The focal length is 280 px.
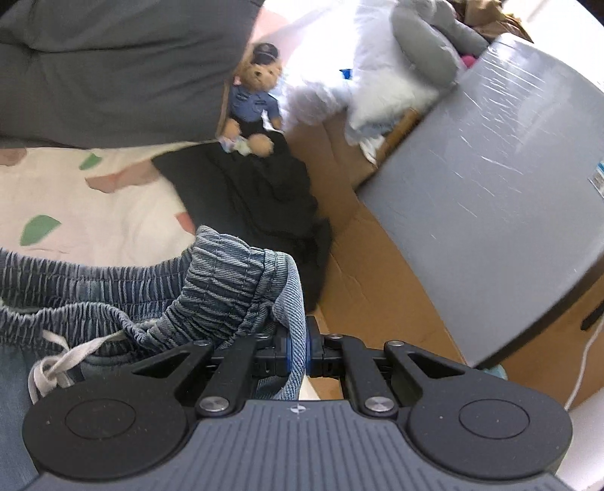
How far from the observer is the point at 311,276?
0.57m

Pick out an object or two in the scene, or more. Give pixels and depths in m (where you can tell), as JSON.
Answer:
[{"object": "waistband", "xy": [227, 280], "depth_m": 0.133}, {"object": "grey pillow", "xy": [113, 68], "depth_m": 0.358}, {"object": "grey box", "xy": [491, 181], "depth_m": 0.393}, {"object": "white drawstring", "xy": [57, 363]}]

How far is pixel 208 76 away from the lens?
477 millimetres

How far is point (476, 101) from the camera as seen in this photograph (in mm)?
412

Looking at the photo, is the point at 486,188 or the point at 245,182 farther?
the point at 245,182

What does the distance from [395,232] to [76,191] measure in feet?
2.03

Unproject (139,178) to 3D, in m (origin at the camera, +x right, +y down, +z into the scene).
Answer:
(-0.305, -0.142, 0.462)

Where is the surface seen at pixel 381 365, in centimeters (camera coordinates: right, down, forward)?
(2.7, 3.7, 8.4)

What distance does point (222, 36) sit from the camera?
1.419 ft

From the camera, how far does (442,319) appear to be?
0.44m

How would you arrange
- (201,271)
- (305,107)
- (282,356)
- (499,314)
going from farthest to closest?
(305,107), (499,314), (201,271), (282,356)

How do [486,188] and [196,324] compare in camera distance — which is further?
[486,188]

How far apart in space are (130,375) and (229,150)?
618 millimetres

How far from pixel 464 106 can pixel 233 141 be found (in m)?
0.53

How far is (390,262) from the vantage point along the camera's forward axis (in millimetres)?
504

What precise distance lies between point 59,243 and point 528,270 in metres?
0.74

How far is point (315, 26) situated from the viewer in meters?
0.54

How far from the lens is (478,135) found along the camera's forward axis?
1.350 ft
